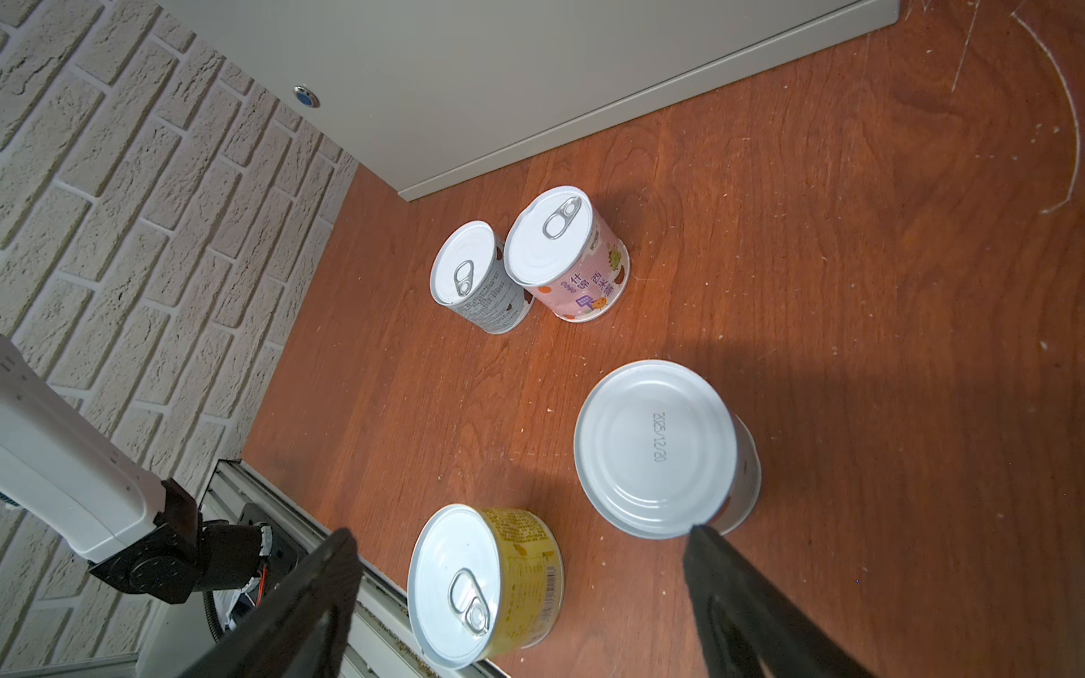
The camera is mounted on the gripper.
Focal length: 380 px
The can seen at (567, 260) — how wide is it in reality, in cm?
Approximately 6.6 cm

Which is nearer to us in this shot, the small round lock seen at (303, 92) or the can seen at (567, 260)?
The can

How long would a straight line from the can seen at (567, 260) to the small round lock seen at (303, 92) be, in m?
Approximately 0.380 m

